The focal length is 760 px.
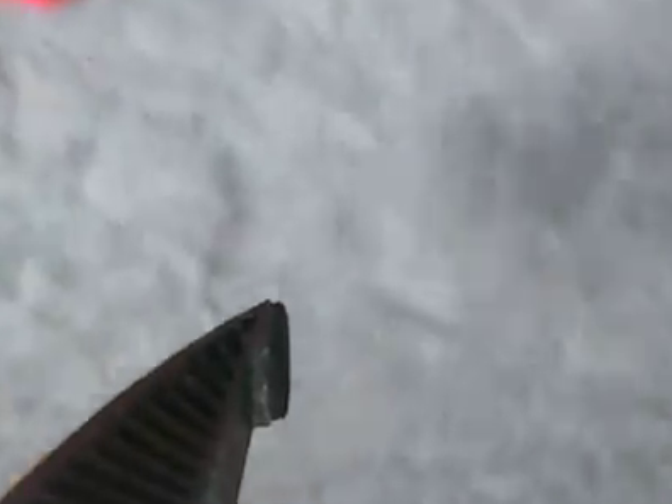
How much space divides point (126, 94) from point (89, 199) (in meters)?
0.026

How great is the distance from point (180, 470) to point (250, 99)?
0.093 m

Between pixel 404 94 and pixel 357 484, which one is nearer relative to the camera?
pixel 404 94

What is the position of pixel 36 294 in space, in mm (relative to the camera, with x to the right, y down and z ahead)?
(-71, 10, 183)

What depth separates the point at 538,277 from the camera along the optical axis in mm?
185

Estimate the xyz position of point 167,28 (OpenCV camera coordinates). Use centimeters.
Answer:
(-3.6, -4.7, 16.0)

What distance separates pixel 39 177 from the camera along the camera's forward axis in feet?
0.564

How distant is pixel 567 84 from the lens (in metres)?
0.166

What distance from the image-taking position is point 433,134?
0.170 meters

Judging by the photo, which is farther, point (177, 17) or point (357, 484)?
point (357, 484)

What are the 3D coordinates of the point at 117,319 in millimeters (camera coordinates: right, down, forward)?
(-52, 16, 187)

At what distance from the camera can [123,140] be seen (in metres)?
0.169

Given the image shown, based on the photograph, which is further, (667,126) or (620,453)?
(620,453)

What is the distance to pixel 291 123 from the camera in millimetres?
168

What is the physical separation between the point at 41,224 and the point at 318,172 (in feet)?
0.211

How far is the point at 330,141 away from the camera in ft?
0.559

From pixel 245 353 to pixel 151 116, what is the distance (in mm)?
72

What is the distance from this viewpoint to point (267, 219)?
0.582 ft

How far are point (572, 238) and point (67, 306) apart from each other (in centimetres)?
12.1

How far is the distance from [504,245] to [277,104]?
63 millimetres

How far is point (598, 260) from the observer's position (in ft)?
0.602
